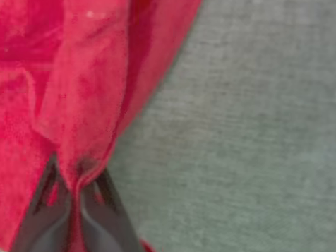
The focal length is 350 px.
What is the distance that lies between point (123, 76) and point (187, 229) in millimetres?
50

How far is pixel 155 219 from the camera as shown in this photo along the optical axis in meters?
0.106

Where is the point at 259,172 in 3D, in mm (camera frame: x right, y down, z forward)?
(24, 13, 105)

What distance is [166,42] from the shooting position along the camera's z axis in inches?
3.96

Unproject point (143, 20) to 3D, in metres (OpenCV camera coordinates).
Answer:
(-0.007, -0.029, 0.097)

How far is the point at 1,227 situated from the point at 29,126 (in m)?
0.037

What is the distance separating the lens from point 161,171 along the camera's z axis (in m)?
0.105

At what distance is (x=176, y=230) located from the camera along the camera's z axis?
0.350ft

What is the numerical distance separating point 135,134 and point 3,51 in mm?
48

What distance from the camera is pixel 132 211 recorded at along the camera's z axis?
106mm

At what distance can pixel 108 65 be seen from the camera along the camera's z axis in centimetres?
8.5

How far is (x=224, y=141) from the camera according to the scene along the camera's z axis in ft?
0.343

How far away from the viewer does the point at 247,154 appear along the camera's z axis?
105 mm

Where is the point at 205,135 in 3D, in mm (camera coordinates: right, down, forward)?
(10, 3, 104)

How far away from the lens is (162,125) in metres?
0.104

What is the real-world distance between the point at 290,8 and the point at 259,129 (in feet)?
0.106

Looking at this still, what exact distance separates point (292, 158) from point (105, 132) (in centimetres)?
5.1
